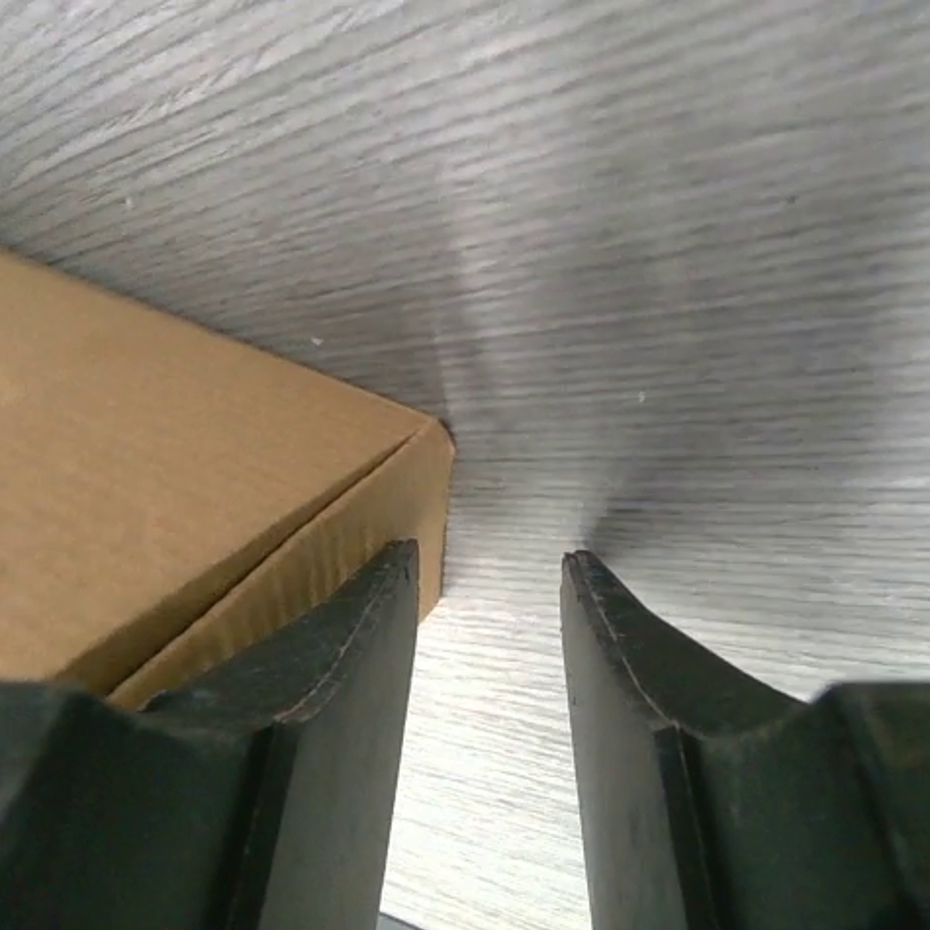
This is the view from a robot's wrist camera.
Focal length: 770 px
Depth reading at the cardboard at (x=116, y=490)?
Around 11.6 centimetres.
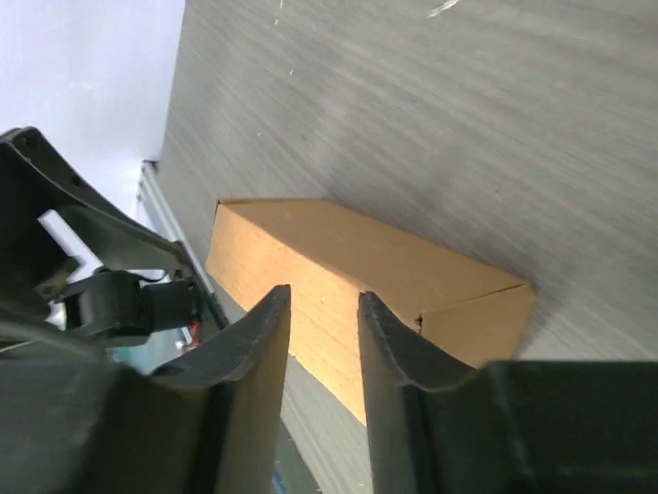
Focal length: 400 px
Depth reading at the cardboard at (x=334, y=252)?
Around 20.4 centimetres.
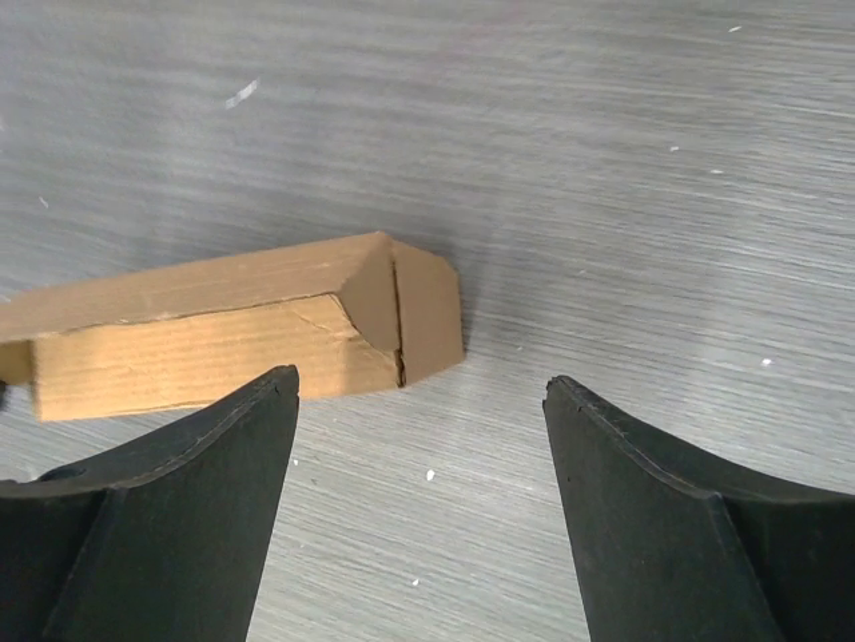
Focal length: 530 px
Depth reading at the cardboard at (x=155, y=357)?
Around 21.3 centimetres.
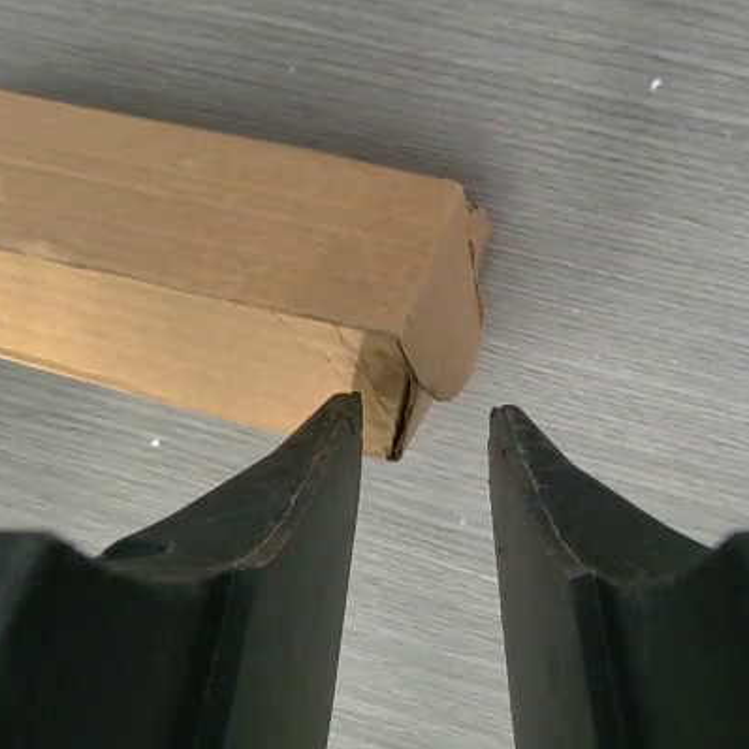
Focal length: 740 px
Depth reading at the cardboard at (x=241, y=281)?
Around 12.5 centimetres.
